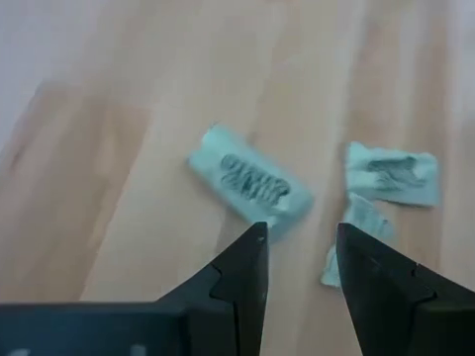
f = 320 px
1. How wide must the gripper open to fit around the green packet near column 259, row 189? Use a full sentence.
The estimated width of the green packet near column 259, row 189 is 2.8 centimeters.
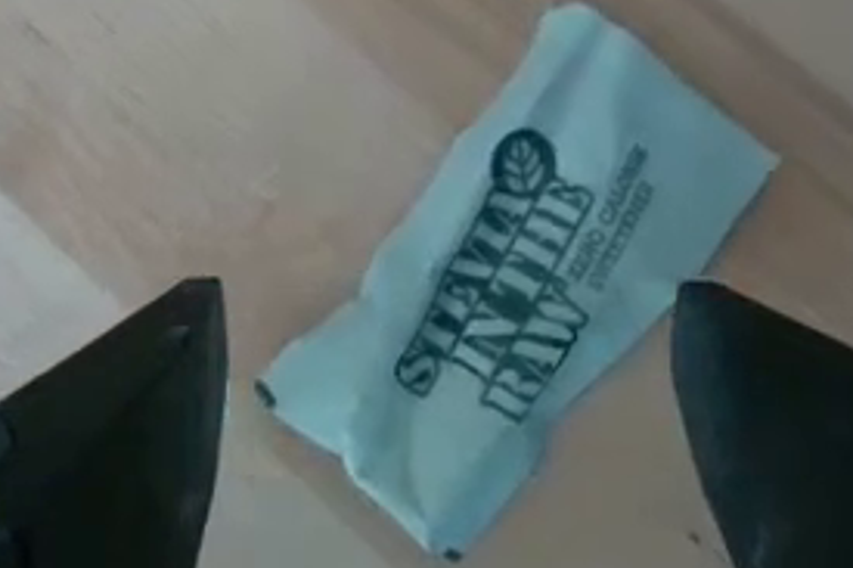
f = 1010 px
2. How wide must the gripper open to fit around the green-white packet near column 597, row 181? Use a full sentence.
The estimated width of the green-white packet near column 597, row 181 is 2.9 centimeters.
